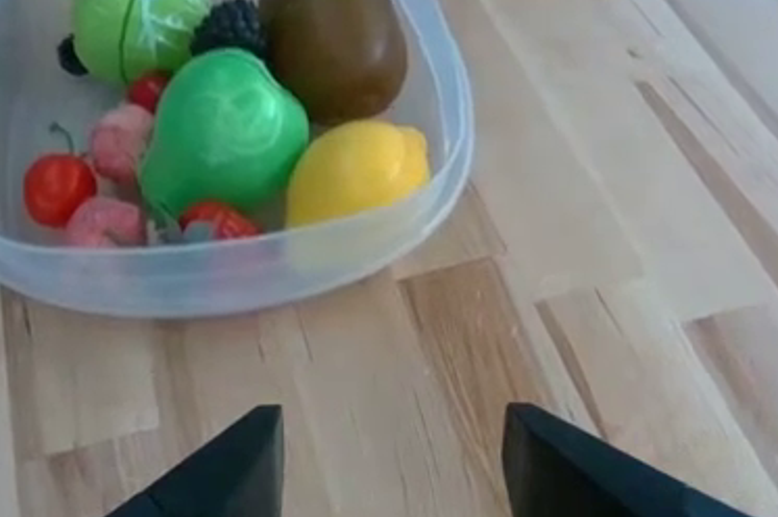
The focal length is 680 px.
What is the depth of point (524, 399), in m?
0.218
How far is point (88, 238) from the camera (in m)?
0.216
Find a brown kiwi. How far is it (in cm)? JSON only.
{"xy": [334, 32], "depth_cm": 22.6}
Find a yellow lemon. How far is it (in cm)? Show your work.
Location: (357, 165)
Edges: (291, 181), (426, 152)
Size in the image = √((426 − 291)² + (181 − 152)²) = 138 px
Actual size ≈ 4.3 cm
Depth = focal length × actual size ÷ size in the image = 680 × 4.3 ÷ 138 = 21.2 cm
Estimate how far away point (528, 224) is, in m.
0.252
